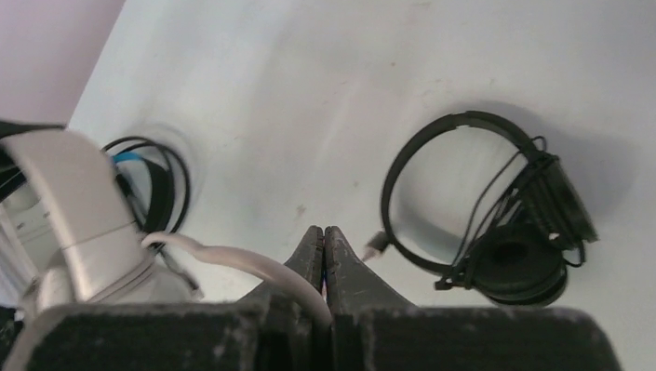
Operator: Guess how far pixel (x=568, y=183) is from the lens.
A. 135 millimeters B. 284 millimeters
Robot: B
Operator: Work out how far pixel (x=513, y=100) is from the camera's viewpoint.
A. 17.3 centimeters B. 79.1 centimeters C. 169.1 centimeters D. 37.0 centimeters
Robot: D
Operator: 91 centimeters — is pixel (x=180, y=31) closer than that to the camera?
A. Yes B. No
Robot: A
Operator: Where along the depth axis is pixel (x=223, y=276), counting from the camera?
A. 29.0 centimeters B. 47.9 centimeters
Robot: B
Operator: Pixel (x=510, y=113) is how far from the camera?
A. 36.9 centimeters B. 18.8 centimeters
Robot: A
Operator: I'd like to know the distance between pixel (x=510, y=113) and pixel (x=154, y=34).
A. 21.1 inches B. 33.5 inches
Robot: A
